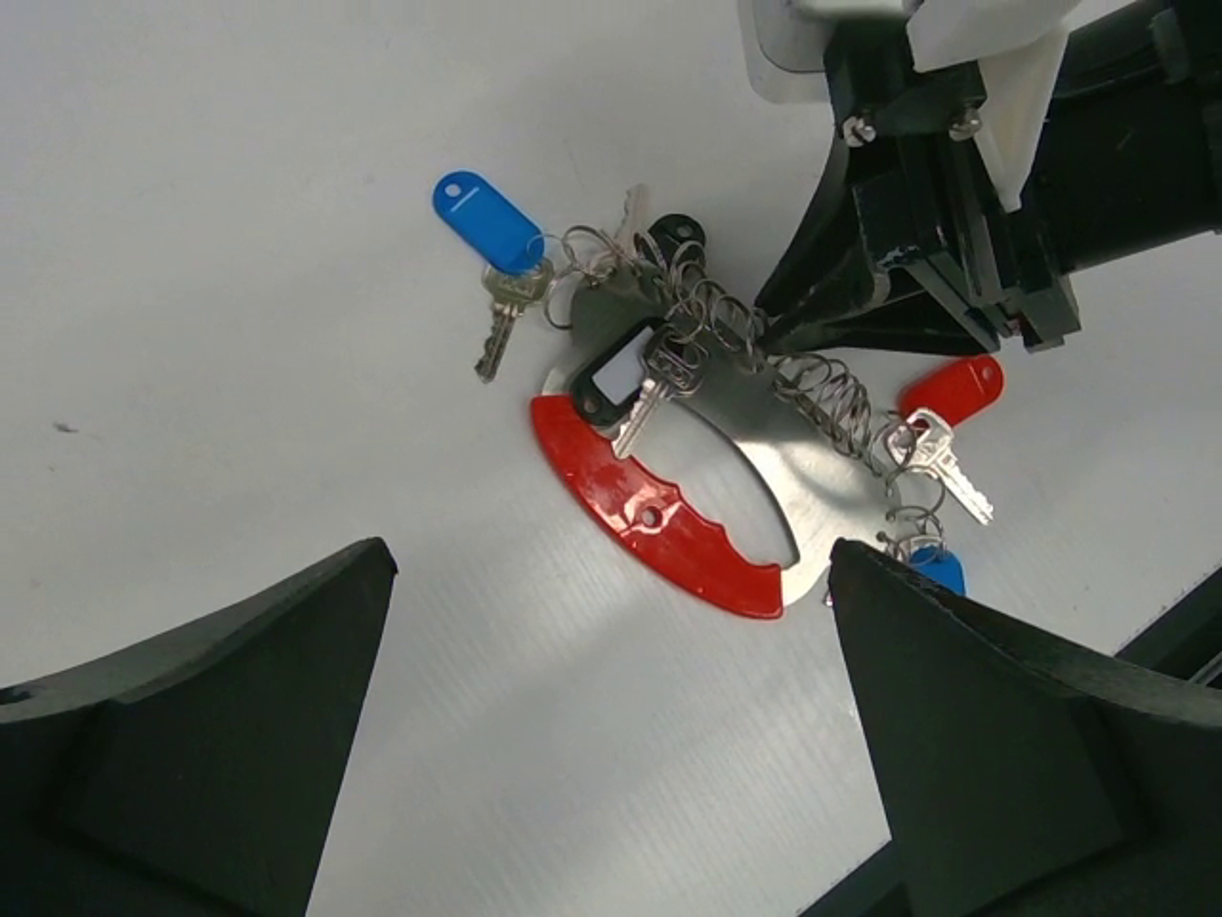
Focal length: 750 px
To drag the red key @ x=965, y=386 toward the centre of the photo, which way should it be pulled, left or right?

left

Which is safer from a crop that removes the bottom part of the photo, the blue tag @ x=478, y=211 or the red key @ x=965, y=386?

the blue tag

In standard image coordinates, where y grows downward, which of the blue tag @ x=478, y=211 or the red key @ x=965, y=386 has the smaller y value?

the blue tag

